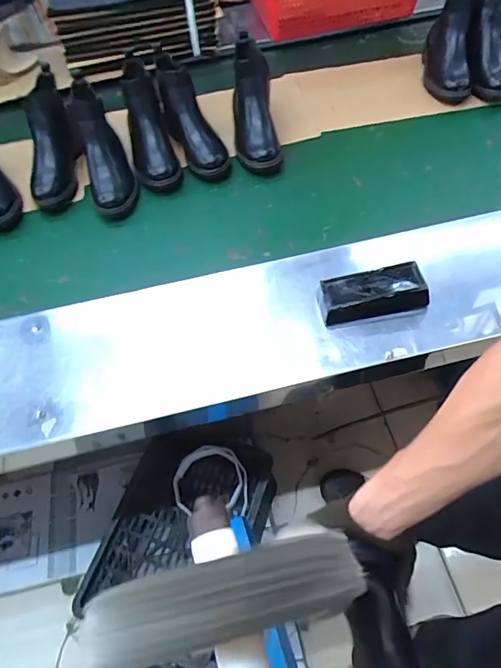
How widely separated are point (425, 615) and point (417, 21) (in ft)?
5.058

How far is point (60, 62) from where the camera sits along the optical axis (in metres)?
1.103

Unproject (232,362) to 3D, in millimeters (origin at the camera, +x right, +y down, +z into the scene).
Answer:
(-27, 43, 668)

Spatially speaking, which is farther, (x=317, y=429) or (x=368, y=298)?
(x=317, y=429)

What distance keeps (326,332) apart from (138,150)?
2.098 ft

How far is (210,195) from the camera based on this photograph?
89.2cm

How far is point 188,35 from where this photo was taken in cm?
105.7

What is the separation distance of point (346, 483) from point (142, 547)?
55.1cm

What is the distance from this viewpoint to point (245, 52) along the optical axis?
2.840 feet

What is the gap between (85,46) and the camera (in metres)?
1.003

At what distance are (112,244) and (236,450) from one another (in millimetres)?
545

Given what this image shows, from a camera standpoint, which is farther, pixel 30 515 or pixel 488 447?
pixel 30 515

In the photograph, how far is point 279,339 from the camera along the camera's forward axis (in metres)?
0.677

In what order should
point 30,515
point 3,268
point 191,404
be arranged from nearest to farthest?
point 191,404 → point 3,268 → point 30,515

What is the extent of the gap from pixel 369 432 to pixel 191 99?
96.7 cm

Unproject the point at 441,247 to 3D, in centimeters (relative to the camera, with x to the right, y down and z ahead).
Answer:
(32.4, -14.7, 75.7)

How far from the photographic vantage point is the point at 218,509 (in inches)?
18.67

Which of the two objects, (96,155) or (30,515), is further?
(30,515)

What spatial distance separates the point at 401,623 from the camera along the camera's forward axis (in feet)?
1.578

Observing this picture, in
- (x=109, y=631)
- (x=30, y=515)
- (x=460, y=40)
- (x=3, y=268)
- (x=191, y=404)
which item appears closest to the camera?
(x=109, y=631)

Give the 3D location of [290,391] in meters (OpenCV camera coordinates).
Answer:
(0.057, 0.080, 0.630)

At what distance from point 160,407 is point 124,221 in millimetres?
396

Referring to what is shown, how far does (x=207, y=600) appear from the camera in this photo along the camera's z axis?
32.9cm
